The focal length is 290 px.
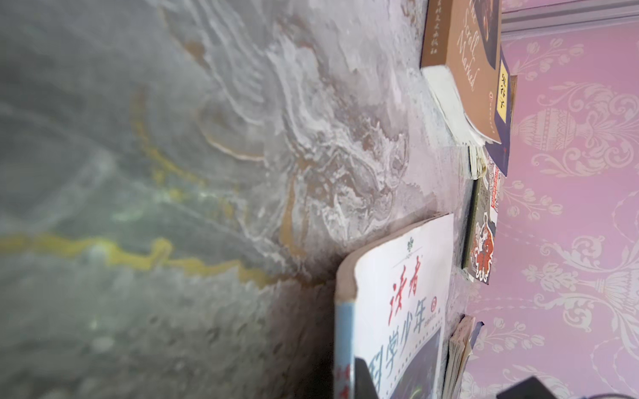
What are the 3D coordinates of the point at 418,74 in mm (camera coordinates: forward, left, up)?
(148, -52, 61)

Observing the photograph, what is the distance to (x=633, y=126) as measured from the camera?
484mm

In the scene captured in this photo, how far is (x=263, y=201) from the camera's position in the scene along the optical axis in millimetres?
66

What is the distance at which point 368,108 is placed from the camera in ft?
0.34

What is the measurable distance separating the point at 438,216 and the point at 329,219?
0.517 ft

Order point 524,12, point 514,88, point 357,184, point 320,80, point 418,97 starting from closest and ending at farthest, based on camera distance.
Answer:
point 320,80, point 357,184, point 418,97, point 514,88, point 524,12

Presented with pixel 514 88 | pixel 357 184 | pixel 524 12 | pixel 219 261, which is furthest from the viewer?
pixel 524 12

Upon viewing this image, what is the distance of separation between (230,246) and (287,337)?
0.03m

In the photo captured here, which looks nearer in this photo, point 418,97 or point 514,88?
point 418,97

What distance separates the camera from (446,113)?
197 mm

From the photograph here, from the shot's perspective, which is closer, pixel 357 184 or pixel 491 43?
pixel 357 184

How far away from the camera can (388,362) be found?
0.14m

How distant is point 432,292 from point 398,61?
158 millimetres

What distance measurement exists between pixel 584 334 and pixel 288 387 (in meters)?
0.72

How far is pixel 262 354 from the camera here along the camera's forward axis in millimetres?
70

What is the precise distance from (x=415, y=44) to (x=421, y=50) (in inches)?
0.43

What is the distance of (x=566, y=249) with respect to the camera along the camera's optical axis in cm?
53.7

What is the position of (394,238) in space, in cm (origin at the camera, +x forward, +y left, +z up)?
(12.5, -3.4, -1.6)

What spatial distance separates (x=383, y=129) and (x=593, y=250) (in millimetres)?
658

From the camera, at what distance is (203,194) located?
54mm

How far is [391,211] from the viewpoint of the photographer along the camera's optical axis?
0.446 ft

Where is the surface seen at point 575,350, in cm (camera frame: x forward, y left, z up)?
(52.4, -52.0, -28.7)

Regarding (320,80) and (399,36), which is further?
(399,36)
